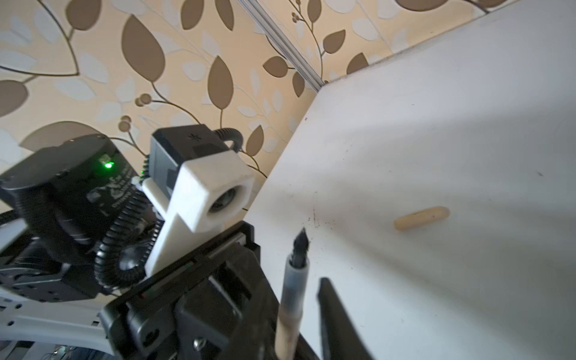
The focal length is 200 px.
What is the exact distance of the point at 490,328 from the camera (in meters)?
0.170

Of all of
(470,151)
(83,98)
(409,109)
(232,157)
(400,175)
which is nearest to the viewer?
(232,157)

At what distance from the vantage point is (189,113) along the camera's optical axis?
627 mm

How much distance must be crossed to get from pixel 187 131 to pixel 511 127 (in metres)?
0.337

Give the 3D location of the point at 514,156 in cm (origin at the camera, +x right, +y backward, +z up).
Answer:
(23.9, -21.9, 1.9)

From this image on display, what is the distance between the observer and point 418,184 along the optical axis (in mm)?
283

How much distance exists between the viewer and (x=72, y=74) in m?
0.496

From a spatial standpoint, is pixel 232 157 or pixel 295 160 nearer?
pixel 232 157

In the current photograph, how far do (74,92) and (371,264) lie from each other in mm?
757

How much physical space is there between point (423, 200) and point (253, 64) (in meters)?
0.669

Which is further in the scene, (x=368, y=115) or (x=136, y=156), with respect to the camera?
(x=136, y=156)

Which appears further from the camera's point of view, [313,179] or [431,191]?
[313,179]

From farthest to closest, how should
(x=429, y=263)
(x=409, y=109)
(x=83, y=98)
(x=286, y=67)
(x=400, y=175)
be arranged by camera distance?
(x=286, y=67)
(x=83, y=98)
(x=409, y=109)
(x=400, y=175)
(x=429, y=263)

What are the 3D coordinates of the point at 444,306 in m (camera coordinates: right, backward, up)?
(0.146, -0.198, -0.122)

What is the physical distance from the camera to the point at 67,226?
134mm

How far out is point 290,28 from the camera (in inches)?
26.61

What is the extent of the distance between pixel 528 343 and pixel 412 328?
0.084 m

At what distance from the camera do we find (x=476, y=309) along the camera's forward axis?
182 mm

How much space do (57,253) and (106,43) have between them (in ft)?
2.002

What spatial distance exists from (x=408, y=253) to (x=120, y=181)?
0.296 m

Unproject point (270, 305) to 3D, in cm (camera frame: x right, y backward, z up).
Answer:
(-0.9, -7.4, -4.5)

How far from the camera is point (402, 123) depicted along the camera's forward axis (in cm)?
36.6

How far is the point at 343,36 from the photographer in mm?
584
